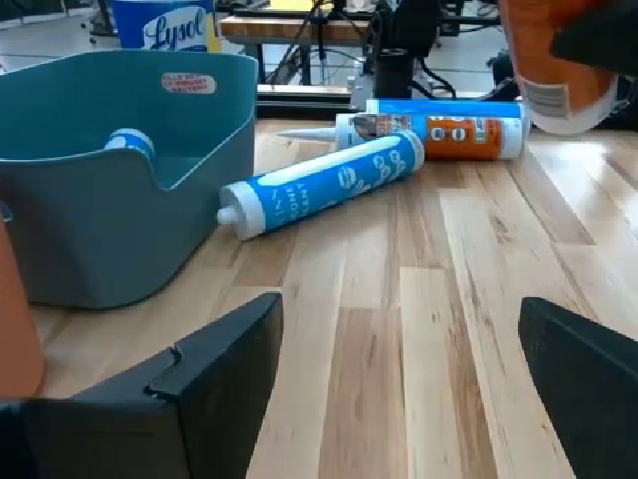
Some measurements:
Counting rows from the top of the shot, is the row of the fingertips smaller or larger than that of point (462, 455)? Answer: smaller
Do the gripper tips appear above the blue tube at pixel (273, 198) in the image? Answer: no
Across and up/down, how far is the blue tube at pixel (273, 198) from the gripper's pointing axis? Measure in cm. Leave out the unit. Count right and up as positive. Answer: [-9.4, -3.2]
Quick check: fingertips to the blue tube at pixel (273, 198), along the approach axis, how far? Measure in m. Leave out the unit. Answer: 0.254
